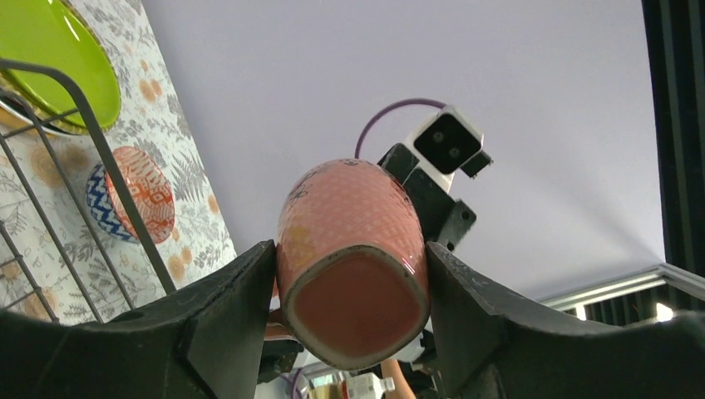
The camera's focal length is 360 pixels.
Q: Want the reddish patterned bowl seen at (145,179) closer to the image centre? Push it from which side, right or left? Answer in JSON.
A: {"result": "left"}
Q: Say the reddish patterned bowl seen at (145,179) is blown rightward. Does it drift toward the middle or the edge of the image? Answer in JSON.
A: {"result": "the middle"}
